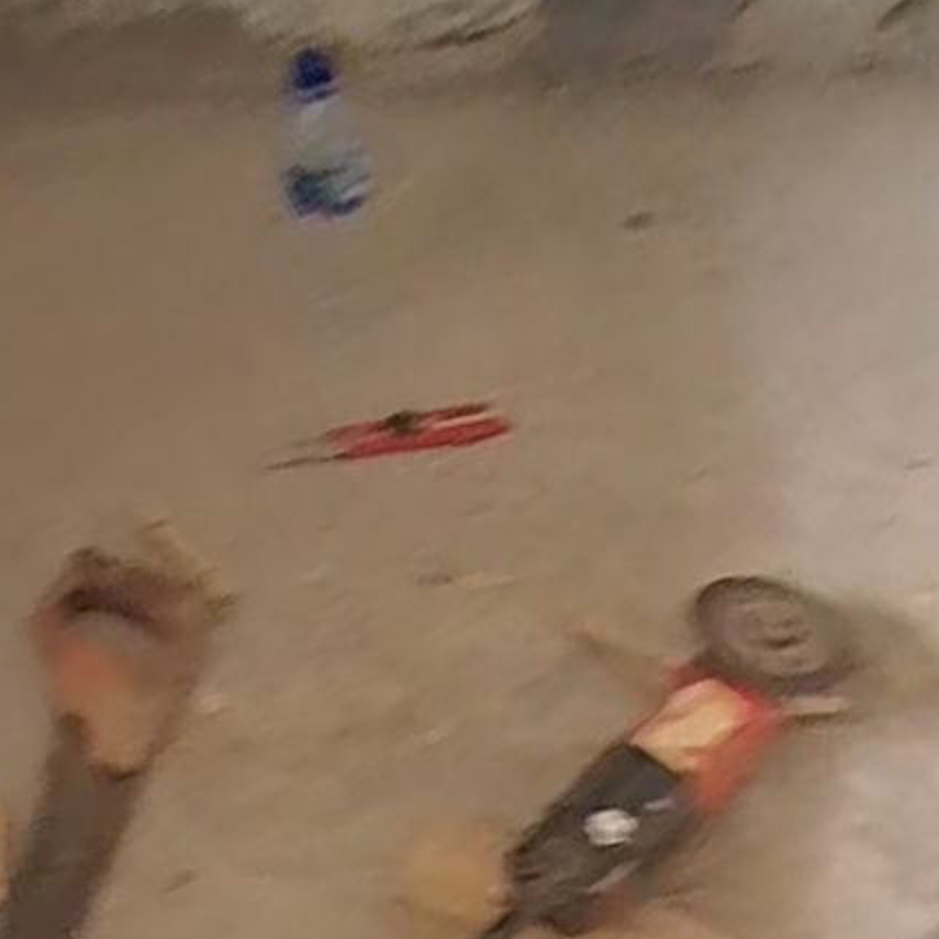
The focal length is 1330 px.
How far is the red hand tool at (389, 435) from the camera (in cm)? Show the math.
Opposite edges: (276, 461), (511, 429)
Real size parallel to the image plane ≈ 17.9 cm
Apparent size = √((511 - 276)² + (461 - 429)²) = 237 px
Depth = focal length × real size / apparent size = 1330 × 17.9 / 237 = 100.5 cm
